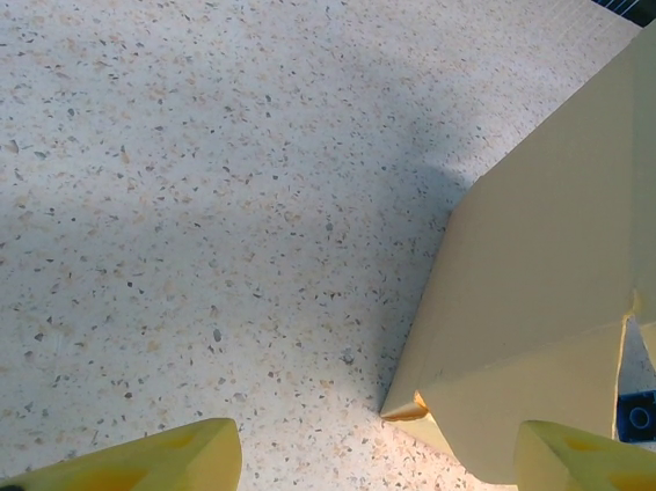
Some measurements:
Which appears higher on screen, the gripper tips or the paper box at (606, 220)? the paper box at (606, 220)
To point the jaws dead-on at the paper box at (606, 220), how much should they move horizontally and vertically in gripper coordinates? right 6.9 cm, up 2.6 cm
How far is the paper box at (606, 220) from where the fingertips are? 9.7 cm
